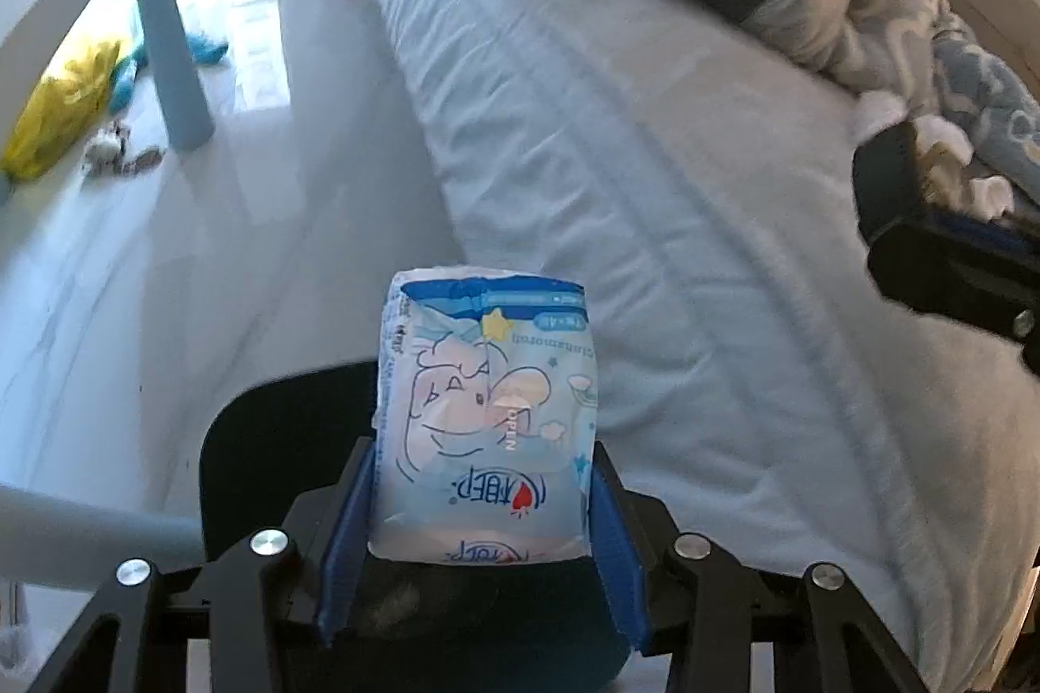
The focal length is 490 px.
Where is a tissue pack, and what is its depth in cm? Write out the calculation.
Pixel: (487, 413)
Opposite edges: (478, 566), (491, 270)
Size in the image = sqrt((491 - 478)^2 + (566 - 270)^2) = 296 px
Real size: about 7.2 cm
Depth = focal length * real size / size in the image = 490 * 7.2 / 296 = 11.9 cm
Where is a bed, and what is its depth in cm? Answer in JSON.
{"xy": [641, 200], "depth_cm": 22.2}
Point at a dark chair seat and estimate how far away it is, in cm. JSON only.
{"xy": [278, 421], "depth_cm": 24.9}
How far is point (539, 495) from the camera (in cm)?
10.3
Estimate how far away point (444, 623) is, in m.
0.423
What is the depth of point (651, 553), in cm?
7.6
